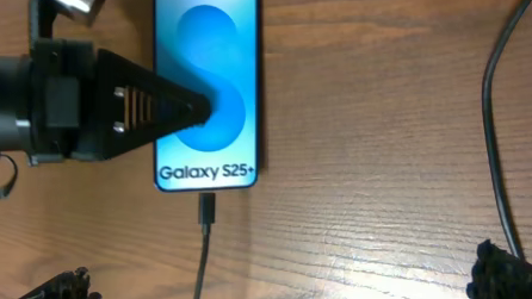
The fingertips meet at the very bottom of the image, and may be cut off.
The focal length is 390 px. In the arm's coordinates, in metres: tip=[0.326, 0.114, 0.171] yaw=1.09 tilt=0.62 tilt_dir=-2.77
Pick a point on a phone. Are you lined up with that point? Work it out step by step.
Phone: pixel (208, 30)
Going straight down, the gripper lands at: (394, 197)
Gap right in the image ≈ -0.122 m
Gap up in the image ≈ 0.115 m
Image right, in the arm's axes = (cos(yaw), sin(yaw)) = (cos(1.09), sin(1.09)) = (0.462, 0.887)
Image up, in the arm's axes = (-sin(yaw), cos(yaw)) = (-0.887, 0.462)
Move = gap right * image right + gap up * image up = -0.122 * (0.462, 0.887) + 0.115 * (-0.887, 0.462) = (-0.158, -0.055) m
Target = tip + move = (0.326, 0.114) + (-0.158, -0.055) = (0.168, 0.059) m
Length of the move = sqrt((-0.158)^2 + (-0.055)^2) = 0.167 m
Lined up (within 0.02 m)? 0.167 >= 0.02, so no
